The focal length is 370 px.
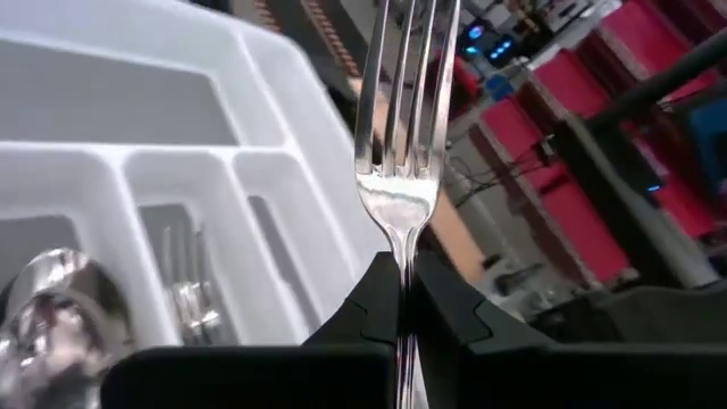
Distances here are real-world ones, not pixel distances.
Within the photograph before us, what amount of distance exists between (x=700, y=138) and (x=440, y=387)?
845 mm

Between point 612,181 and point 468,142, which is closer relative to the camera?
point 612,181

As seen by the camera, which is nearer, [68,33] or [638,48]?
[68,33]

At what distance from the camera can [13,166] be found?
0.482 feet

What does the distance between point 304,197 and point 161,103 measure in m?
0.12

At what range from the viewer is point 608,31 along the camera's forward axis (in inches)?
65.11

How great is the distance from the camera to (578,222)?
1.87m

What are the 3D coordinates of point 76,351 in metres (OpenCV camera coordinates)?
(-0.106, 0.052, 0.133)

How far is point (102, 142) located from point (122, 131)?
0.02 metres

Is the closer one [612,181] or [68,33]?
[68,33]

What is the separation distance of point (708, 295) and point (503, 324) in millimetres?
270

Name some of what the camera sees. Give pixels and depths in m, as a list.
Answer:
- shiny fork (398,202): 0.101 m
- spoon (57,307): 0.136 m

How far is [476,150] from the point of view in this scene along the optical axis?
2.19m

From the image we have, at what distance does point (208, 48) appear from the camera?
0.29 metres

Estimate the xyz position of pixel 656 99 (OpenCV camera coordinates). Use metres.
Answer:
(0.541, -0.204, 0.680)

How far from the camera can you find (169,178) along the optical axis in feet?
0.67

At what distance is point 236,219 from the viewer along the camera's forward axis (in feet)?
0.72

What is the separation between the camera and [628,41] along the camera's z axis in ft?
5.25
